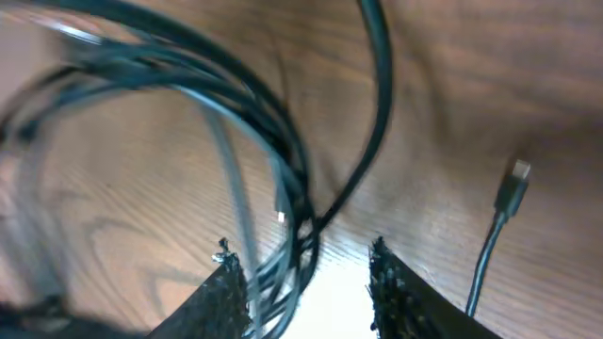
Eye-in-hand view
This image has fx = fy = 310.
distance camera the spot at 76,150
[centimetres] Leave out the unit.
36.3
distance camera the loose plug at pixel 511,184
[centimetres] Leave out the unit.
16.7
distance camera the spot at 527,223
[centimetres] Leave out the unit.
16.2
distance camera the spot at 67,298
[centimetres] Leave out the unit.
34.7
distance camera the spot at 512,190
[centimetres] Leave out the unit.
16.6
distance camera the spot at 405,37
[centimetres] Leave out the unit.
20.0
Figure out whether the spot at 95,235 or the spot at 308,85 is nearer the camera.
spot at 308,85
